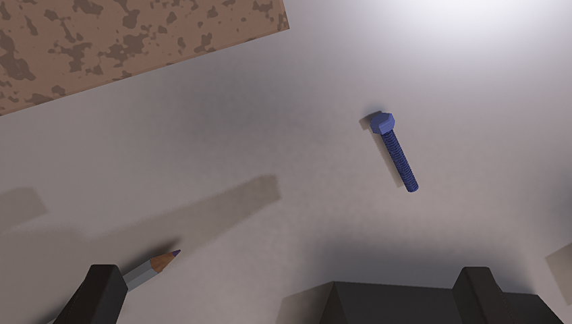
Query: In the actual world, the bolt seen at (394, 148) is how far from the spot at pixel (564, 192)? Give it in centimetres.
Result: 11.1 cm.
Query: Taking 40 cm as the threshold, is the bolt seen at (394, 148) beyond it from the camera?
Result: No.
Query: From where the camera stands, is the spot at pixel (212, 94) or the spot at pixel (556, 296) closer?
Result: The spot at pixel (212, 94).
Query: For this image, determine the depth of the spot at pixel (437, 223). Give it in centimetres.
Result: 21.0 cm.
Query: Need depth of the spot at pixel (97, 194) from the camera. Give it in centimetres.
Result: 17.5 cm.
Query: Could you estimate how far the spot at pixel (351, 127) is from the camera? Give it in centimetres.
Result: 17.6 cm.
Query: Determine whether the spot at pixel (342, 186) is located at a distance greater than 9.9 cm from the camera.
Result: Yes.
